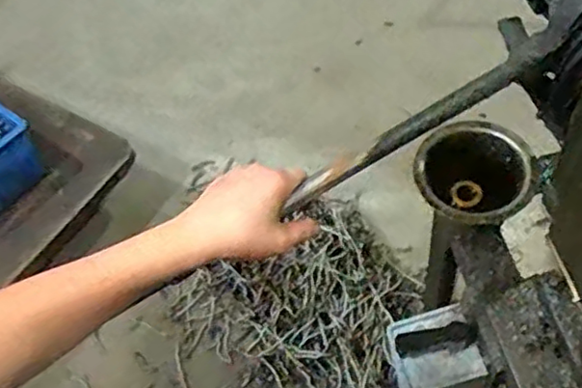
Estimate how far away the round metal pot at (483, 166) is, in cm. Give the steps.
Edge pixels: (412, 172), (538, 172)
True size ≈ 14.3 cm
Size in the image = 538 - 412 = 126 px
Focal length ≈ 630 px
Depth = focal length * true size / size in the image = 630 * 14.3 / 126 = 71.5 cm
